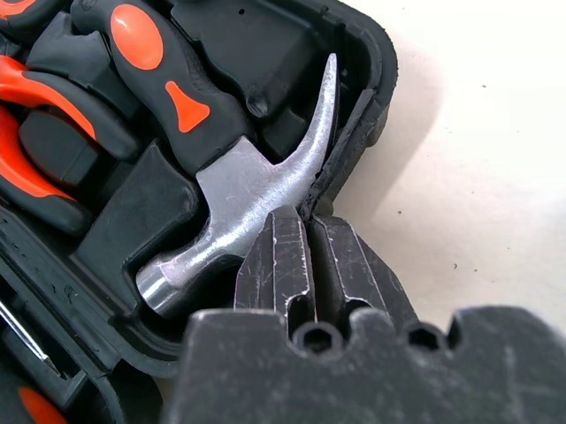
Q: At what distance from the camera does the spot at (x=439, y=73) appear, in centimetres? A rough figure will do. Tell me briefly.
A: The spot at (x=439, y=73) sits about 13 cm away.
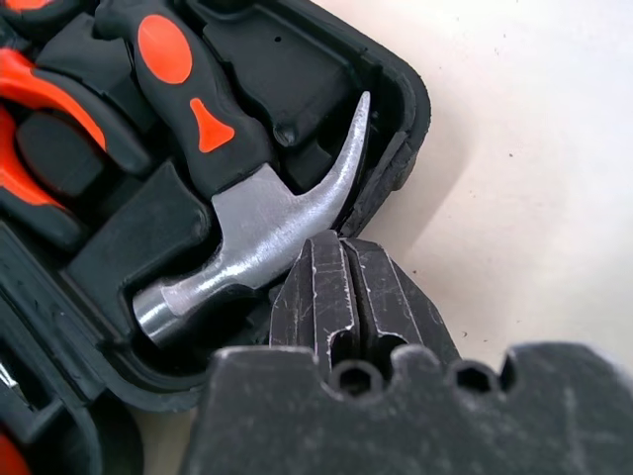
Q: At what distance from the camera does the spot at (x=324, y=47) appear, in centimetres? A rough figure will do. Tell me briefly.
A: The spot at (x=324, y=47) sits about 14 cm away.
